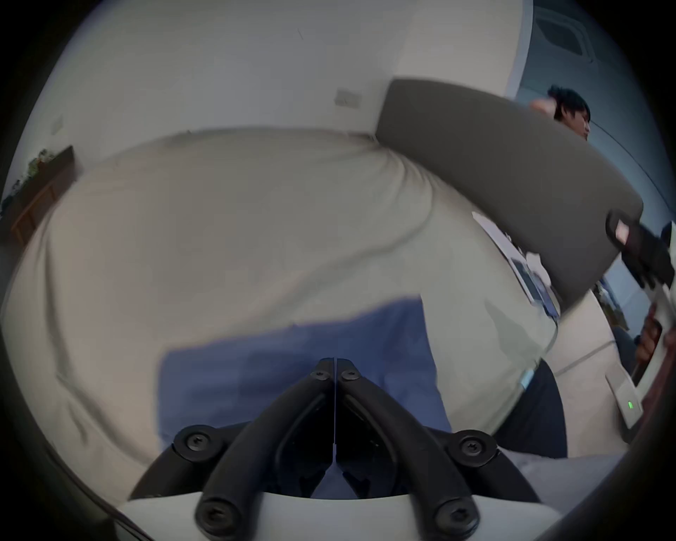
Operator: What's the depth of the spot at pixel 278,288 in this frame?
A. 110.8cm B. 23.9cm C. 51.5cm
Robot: B.
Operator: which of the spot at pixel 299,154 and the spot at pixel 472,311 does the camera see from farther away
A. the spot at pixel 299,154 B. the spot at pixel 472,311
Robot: A.
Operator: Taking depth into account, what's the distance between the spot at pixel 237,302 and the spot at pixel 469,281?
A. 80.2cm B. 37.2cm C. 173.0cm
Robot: B.
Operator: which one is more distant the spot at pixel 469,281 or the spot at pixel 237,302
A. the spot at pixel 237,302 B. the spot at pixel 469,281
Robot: B.
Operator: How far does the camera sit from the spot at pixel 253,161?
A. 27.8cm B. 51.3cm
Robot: B.
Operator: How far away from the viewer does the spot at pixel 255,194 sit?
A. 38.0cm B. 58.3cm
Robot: A.
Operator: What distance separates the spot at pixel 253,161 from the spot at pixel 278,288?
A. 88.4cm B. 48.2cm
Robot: B.
